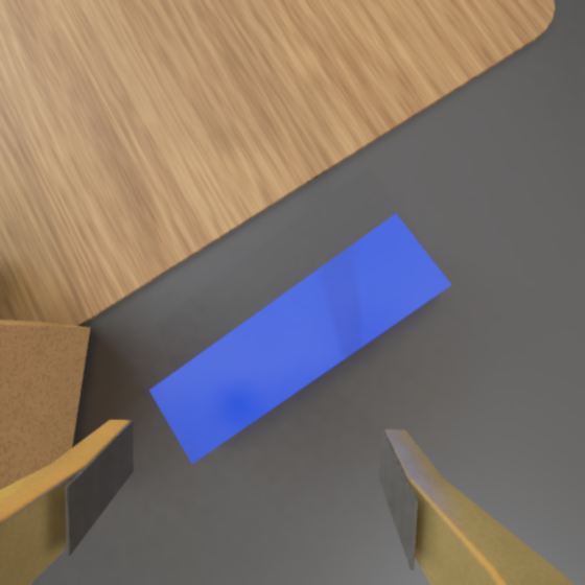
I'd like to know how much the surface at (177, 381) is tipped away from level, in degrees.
0

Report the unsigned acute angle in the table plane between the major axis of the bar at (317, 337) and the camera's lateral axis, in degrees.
35

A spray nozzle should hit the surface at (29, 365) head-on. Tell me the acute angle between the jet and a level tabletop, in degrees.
0

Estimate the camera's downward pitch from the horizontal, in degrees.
78

